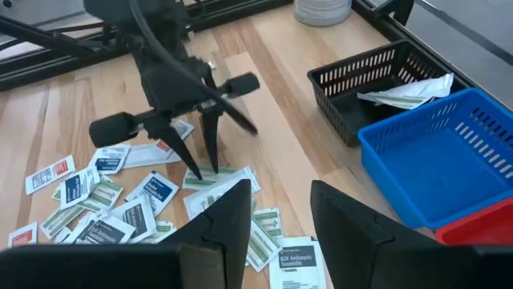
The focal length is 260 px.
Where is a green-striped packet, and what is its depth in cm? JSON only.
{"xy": [264, 247], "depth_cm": 27.2}
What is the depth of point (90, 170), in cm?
34.7
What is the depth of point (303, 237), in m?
0.273
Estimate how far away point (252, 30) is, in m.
0.493
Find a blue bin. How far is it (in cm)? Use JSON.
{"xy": [437, 152], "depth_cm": 30.9}
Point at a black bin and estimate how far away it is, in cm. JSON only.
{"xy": [394, 65], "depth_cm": 37.1}
